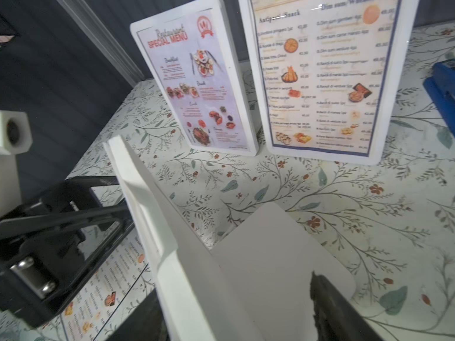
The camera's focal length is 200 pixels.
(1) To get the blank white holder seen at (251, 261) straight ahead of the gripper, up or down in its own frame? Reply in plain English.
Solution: You'd move down.
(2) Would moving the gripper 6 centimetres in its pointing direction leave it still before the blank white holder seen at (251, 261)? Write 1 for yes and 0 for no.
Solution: 1
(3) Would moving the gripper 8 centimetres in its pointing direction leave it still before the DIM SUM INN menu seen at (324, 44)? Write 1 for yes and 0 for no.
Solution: 1
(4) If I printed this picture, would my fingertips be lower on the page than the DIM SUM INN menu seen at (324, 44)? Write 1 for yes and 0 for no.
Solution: 1.
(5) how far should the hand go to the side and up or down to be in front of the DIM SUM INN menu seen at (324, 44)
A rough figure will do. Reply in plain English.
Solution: Adjust 8 centimetres right and 11 centimetres up.
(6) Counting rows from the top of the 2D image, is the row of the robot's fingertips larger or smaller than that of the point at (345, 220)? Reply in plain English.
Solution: The row number is larger for the robot's fingertips.
